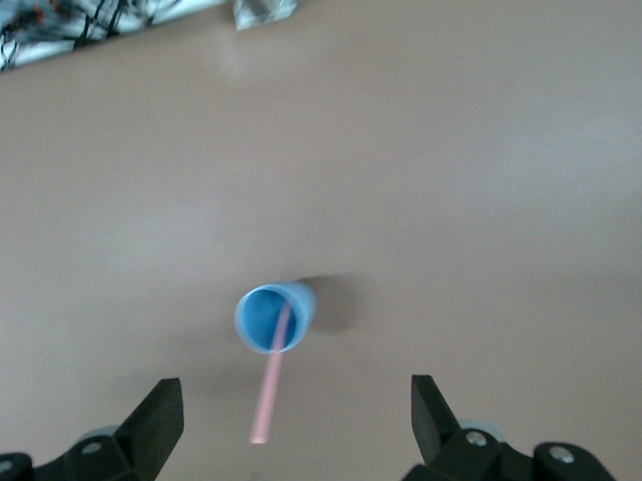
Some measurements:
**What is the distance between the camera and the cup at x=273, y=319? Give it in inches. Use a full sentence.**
The cup at x=273, y=319 lies at roughly 20.8 in from the camera.

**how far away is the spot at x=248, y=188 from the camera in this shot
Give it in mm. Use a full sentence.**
The z-distance from the camera to the spot at x=248, y=188 is 558 mm.

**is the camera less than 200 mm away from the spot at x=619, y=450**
No

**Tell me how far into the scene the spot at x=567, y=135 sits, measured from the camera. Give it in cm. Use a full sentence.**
The spot at x=567, y=135 is at a depth of 46.7 cm.

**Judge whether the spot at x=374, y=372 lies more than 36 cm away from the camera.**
Yes

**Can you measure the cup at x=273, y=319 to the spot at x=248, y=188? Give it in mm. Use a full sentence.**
The cup at x=273, y=319 and the spot at x=248, y=188 are 188 mm apart.

